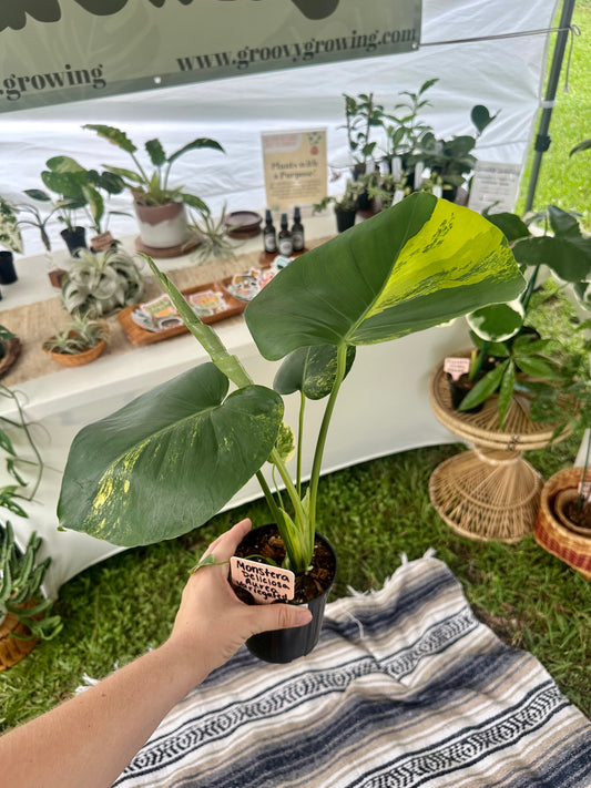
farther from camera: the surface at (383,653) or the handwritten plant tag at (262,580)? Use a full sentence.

Comparing the surface at (383,653) with the handwritten plant tag at (262,580), the object at greater depth is the surface at (383,653).

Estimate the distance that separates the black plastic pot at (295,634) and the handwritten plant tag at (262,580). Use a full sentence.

The vector from the black plastic pot at (295,634) to the handwritten plant tag at (262,580) has a length of 8.4 cm.

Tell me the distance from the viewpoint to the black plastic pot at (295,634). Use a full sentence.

The black plastic pot at (295,634) sits 75.5 cm from the camera.

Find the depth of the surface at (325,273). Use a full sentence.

The range from the camera to the surface at (325,273) is 58.2 cm.

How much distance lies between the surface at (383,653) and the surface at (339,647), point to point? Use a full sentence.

A straight line from the surface at (383,653) to the surface at (339,647) would be 5.6 cm long.

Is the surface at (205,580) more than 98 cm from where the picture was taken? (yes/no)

No

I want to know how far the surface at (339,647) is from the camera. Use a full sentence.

The picture puts the surface at (339,647) at a depth of 96.6 cm.

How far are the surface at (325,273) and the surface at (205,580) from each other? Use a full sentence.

The estimated distance from the surface at (205,580) to the surface at (325,273) is 31.5 cm.

